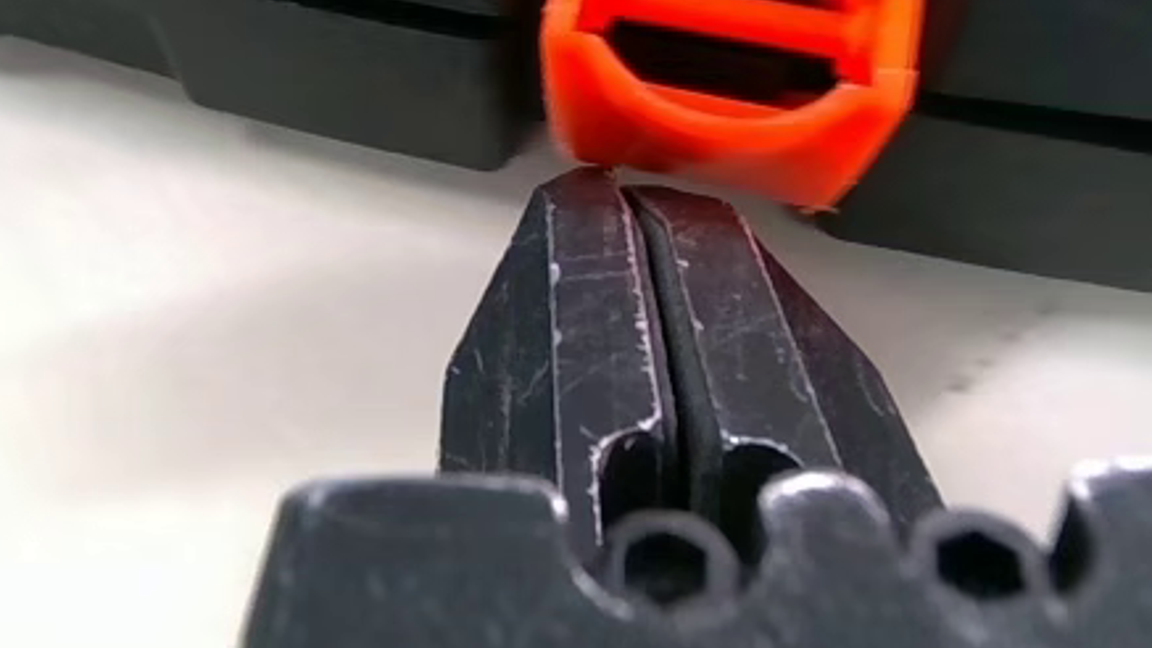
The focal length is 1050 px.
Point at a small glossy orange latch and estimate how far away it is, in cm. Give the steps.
Position in the image: (670, 6)
Opposite edges: (541, 26), (912, 92)
Apparent size = sqrt((912 - 541)**2 + (92 - 26)**2) = 377 px
Actual size ~ 2.8 cm
Distance = focal length * actual size / apparent size = 1050 * 2.8 / 377 = 7.8 cm
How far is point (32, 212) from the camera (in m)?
0.117
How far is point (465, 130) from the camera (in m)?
0.113
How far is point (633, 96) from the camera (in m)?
0.079
